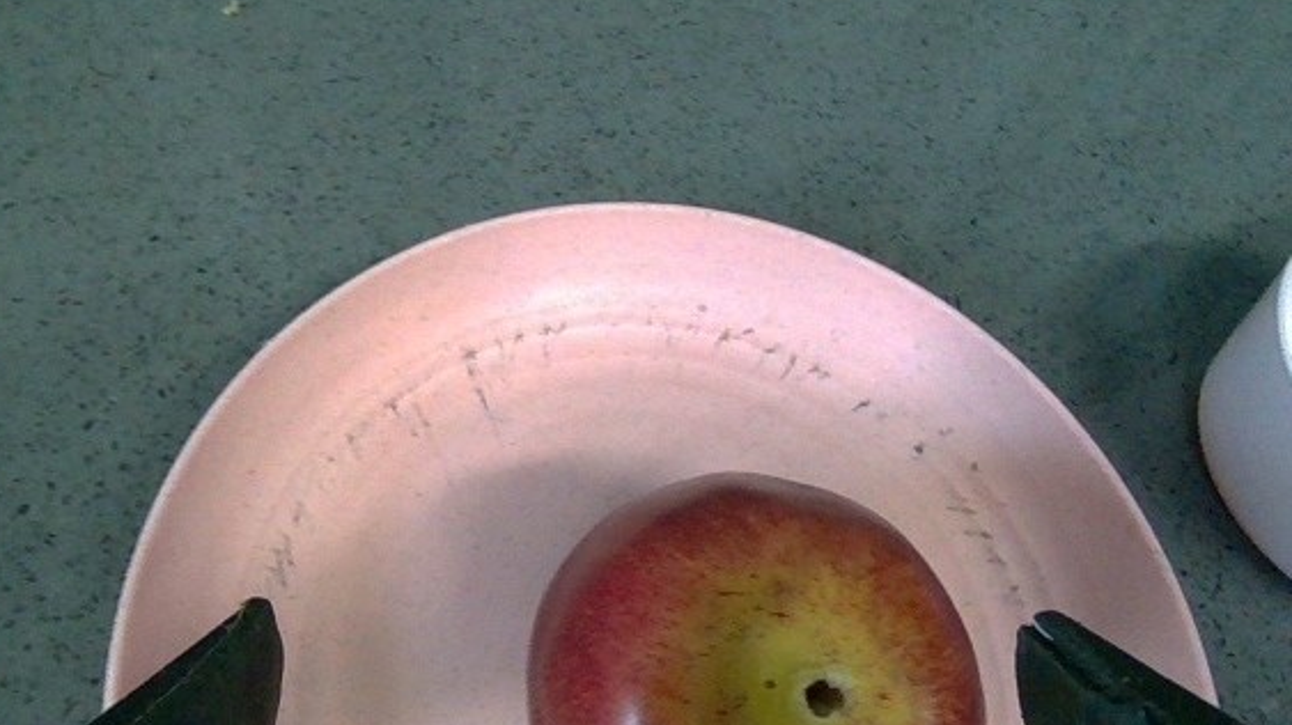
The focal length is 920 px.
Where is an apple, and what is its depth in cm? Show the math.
Location: (751, 703)
Edge pixels: (531, 714), (981, 714)
Span in the image = 981 - 531 = 450 px
True span ≈ 7.1 cm
Distance = focal length × true span / span in the image = 920 × 7.1 / 450 = 14.5 cm
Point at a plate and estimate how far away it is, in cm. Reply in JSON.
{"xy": [423, 457], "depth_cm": 22.3}
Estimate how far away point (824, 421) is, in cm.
23.9
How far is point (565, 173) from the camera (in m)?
0.28
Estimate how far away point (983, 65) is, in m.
0.33
